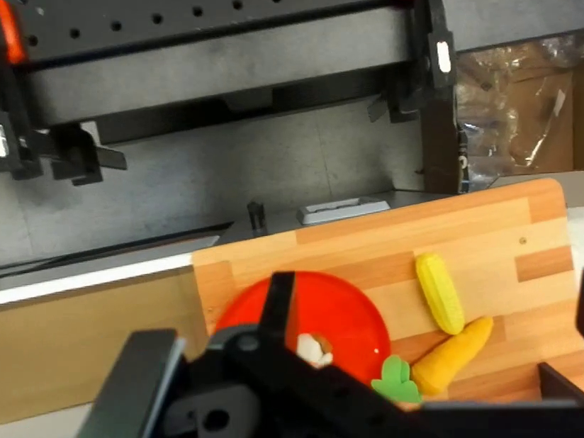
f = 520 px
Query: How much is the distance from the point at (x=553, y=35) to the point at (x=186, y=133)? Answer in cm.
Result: 97.3 cm.
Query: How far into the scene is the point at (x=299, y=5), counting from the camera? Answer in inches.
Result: 14.7 in.
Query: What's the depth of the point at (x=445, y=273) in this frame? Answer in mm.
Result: 512 mm.
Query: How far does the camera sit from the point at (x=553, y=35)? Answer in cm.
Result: 38.1 cm.
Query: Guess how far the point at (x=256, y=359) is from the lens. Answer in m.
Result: 0.108 m.
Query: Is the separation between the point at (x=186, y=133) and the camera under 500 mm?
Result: No.
